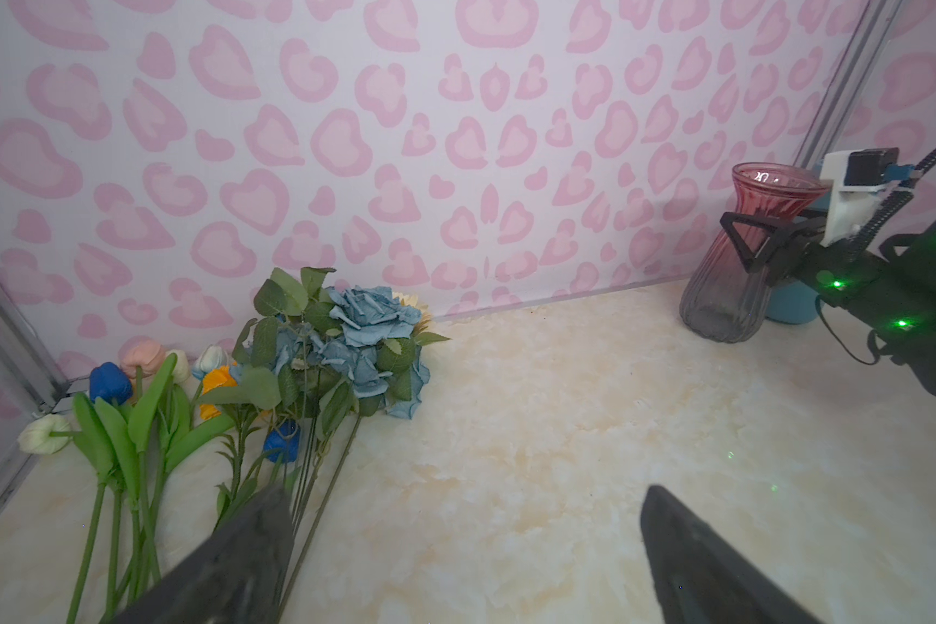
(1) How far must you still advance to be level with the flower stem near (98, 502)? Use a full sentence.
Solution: To be level with the flower stem near (98, 502), the gripper must still advance 0.149 meters.
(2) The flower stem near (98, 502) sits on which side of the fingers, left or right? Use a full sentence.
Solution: To line up with the flower stem near (98, 502), the gripper must shift left.
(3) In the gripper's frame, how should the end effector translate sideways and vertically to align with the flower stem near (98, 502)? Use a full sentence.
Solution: To center the flower stem near (98, 502) on the tool axis, the gripper moves 0.308 meters left and 0.201 meters down.
